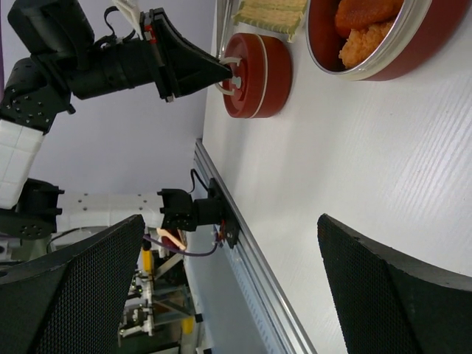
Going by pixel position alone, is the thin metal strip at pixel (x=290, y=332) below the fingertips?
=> yes
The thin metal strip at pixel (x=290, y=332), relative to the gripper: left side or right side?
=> right
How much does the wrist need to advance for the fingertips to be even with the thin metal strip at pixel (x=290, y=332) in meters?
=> 0.020m
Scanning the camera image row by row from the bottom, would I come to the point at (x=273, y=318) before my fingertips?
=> yes
